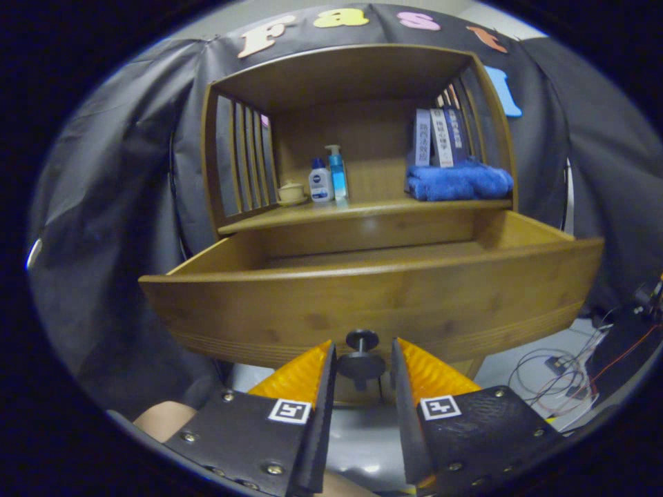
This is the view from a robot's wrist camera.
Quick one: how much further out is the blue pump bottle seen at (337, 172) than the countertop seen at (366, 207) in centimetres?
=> The blue pump bottle seen at (337, 172) sits 24.9 centimetres further back.
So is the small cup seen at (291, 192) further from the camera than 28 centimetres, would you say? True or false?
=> True.
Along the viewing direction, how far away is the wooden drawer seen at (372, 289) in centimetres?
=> 16.2 centimetres or so.
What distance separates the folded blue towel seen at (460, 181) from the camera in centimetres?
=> The camera is 29.8 centimetres from the folded blue towel seen at (460, 181).
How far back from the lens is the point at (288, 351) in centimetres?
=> Around 20.1 centimetres.
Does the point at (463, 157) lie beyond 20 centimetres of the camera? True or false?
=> True.
